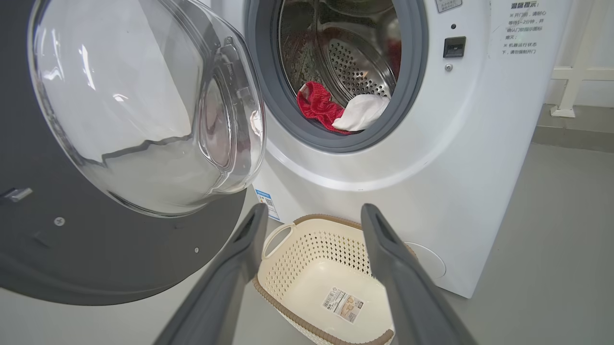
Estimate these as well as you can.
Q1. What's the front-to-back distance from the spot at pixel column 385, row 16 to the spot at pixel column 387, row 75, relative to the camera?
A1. I'd say 9 centimeters.

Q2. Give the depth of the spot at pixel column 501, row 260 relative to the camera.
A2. It's roughly 50 centimeters from the lens.

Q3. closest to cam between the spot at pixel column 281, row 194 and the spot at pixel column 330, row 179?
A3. Going with the spot at pixel column 330, row 179.

